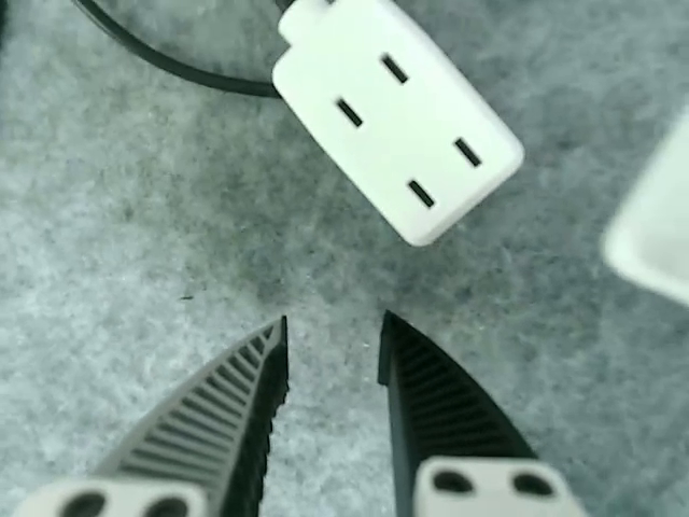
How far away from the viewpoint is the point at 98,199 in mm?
129

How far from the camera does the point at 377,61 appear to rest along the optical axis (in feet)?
0.31

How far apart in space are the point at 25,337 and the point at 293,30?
0.12m

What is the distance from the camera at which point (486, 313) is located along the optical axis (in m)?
0.13

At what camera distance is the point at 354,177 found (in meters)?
0.10

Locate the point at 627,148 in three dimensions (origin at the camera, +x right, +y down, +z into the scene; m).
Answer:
(0.066, -0.025, 0.113)

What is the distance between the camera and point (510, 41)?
0.11 metres

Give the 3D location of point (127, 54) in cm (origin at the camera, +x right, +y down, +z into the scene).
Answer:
(-5.2, -4.9, 11.8)

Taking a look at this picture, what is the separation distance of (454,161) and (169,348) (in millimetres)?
95

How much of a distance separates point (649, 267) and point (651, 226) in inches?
0.41

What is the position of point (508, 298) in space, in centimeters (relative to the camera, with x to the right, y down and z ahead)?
(4.3, 1.0, 12.6)

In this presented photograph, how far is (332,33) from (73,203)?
0.08 meters

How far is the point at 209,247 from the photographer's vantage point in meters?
0.13

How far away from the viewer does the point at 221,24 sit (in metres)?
0.11

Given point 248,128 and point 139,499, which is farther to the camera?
point 248,128

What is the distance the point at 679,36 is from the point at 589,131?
27 millimetres

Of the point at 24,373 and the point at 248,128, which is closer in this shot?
the point at 248,128

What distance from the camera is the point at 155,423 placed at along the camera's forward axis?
85 millimetres

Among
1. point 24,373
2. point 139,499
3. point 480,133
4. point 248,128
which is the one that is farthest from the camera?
point 24,373

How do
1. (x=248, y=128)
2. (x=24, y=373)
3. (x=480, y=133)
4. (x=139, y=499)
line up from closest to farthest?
(x=139, y=499) < (x=480, y=133) < (x=248, y=128) < (x=24, y=373)

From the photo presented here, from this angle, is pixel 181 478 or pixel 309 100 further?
pixel 309 100

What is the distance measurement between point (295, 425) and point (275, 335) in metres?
0.04

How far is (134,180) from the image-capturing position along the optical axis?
127 mm
